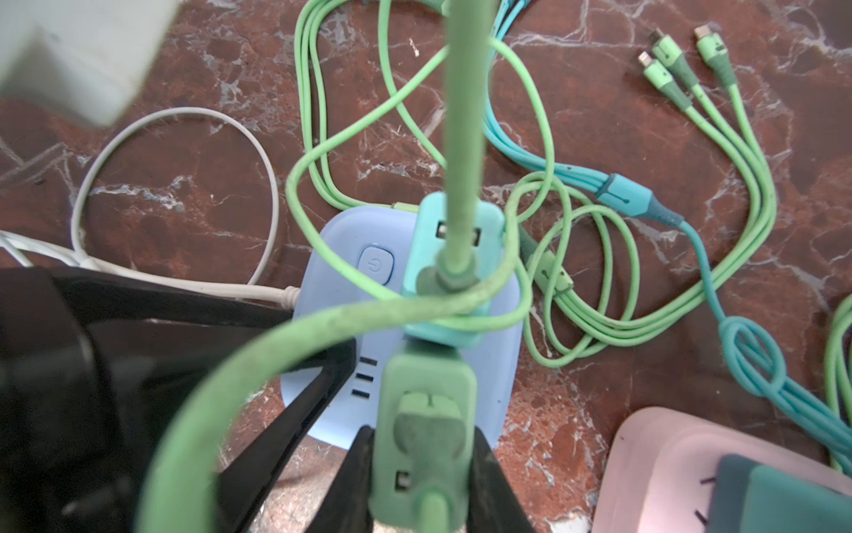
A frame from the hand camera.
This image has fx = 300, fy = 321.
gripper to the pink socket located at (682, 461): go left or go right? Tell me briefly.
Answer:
Right, no doubt.
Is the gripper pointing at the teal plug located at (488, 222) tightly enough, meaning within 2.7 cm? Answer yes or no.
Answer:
no
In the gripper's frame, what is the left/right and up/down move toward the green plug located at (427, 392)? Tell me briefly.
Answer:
You'd go 0.4 cm to the right and 2.5 cm up.
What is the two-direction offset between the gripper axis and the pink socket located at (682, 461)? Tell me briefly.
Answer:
Go 11.1 cm to the right and 3.3 cm down.
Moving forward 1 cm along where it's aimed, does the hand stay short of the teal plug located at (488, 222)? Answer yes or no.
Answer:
yes
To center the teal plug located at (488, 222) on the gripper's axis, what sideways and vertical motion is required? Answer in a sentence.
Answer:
Move the gripper 2.2 cm to the right and 6.0 cm up.
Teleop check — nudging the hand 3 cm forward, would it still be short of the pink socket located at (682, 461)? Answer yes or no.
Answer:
no
